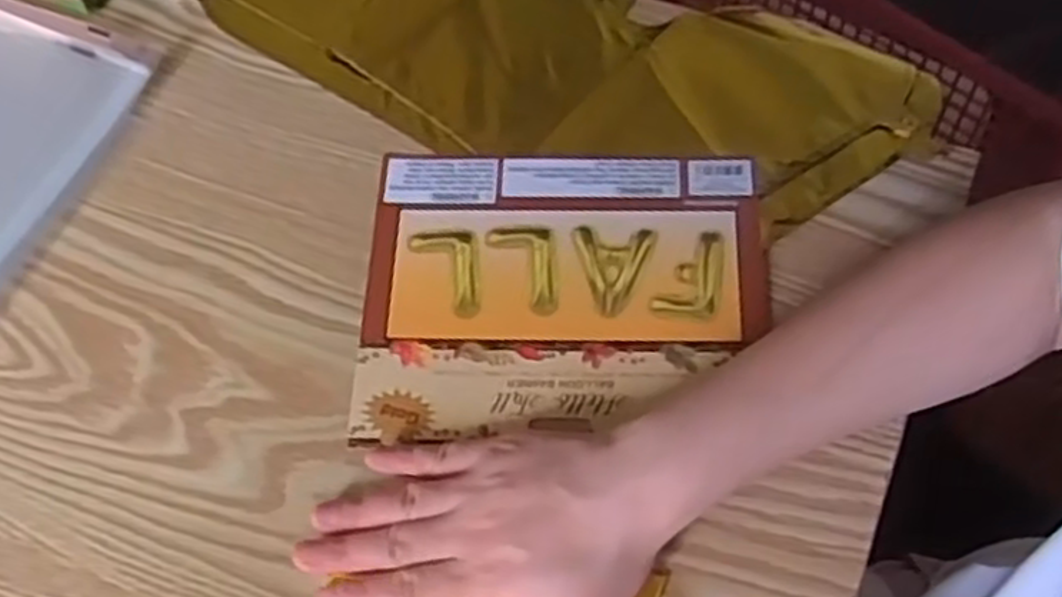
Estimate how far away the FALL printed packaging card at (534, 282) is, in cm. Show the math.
Endpoints: (364, 298), (770, 298)
Actual size ≈ 19.7 cm
Size in the image = 770 - 364 = 406 px
Focal length ≈ 990 px
Depth = focal length * actual size / size in the image = 990 * 19.7 / 406 = 48.0 cm
